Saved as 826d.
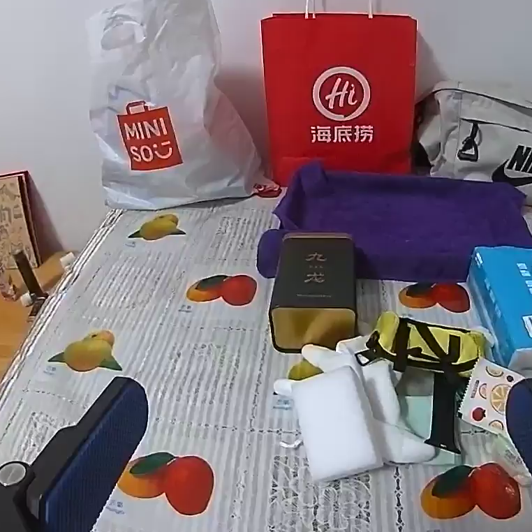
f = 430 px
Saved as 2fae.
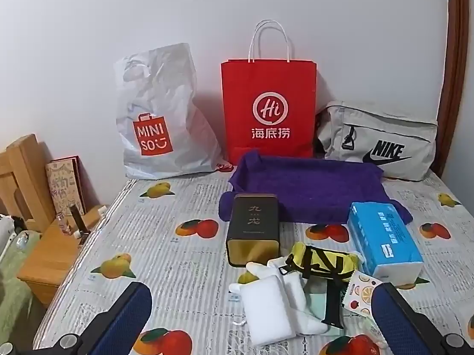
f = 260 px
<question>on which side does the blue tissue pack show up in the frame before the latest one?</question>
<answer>right</answer>
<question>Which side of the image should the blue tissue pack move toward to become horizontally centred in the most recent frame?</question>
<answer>left</answer>
